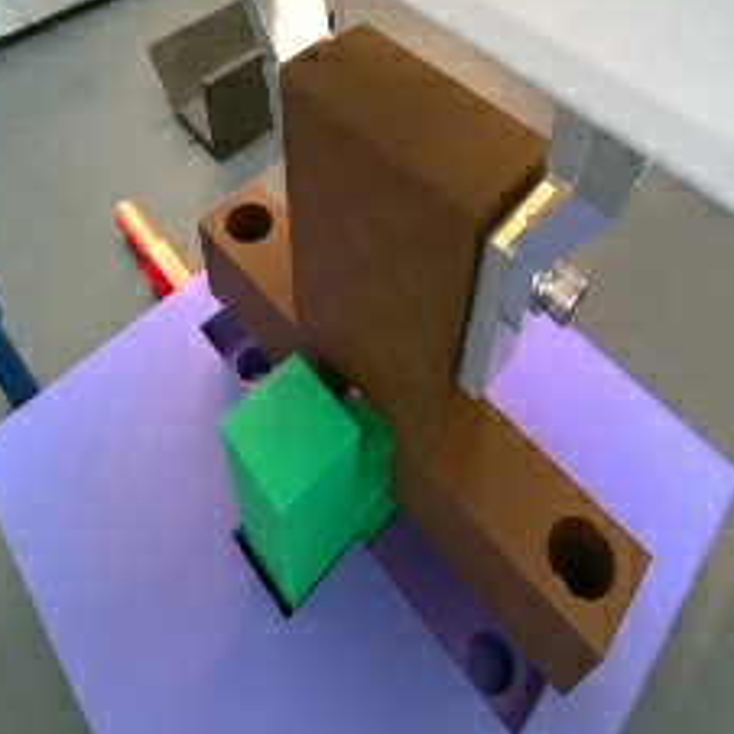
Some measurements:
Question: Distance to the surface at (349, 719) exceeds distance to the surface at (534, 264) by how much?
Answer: 0.058 metres farther.

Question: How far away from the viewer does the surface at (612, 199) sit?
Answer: That's 0.093 metres.

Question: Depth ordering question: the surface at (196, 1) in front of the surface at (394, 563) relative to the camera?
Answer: no

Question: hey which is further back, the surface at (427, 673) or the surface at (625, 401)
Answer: It would be the surface at (625, 401).

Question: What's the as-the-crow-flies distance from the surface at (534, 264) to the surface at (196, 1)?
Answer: That's roughly 0.510 metres.

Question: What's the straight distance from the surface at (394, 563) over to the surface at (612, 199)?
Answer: I get 0.148 metres.

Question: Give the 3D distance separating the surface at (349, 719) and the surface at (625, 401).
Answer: Around 0.156 metres.

